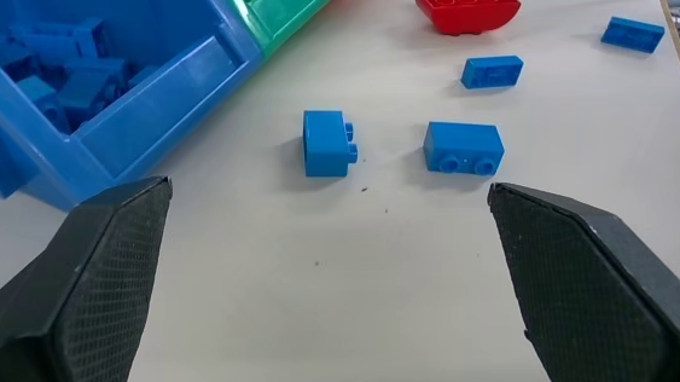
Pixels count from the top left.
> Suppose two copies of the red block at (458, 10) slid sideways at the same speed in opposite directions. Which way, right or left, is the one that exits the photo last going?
left
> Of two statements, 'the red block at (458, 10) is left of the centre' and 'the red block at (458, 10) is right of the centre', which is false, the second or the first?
the first
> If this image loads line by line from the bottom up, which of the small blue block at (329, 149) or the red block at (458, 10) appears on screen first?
the small blue block
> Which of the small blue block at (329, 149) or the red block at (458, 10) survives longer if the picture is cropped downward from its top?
the small blue block
